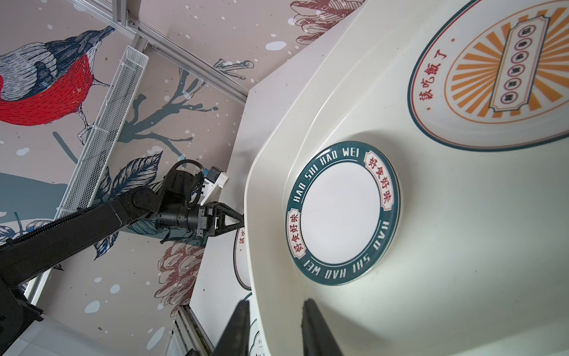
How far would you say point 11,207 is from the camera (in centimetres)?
51.2

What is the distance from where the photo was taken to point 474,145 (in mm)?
231

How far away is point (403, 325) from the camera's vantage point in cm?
23.0

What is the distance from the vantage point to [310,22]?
0.53m

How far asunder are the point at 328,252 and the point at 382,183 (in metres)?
0.11

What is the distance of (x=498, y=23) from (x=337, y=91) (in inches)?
7.11

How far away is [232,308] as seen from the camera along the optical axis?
48.0 centimetres

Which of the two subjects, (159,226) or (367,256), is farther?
(159,226)

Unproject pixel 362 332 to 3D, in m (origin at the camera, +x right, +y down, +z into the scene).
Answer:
(0.088, 0.165, 0.258)

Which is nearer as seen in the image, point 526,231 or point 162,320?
point 526,231

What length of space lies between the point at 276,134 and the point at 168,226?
0.34 meters

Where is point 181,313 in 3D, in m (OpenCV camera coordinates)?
(-0.328, 0.401, 0.693)

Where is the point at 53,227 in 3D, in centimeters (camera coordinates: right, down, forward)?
(-39.8, 7.9, 36.8)

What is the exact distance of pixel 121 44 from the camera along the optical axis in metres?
0.65

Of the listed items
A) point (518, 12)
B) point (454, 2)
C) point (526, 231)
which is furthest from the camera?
point (454, 2)

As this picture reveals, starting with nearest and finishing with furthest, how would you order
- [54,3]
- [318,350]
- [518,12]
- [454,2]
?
[318,350] → [518,12] → [454,2] → [54,3]

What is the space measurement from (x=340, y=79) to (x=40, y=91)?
28.85 inches

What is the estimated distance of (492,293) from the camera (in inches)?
7.48

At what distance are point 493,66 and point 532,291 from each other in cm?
19.8

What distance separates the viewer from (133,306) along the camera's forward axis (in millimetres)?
648

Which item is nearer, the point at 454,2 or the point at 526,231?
the point at 526,231

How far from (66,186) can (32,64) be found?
29.2cm

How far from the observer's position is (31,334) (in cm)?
31.3
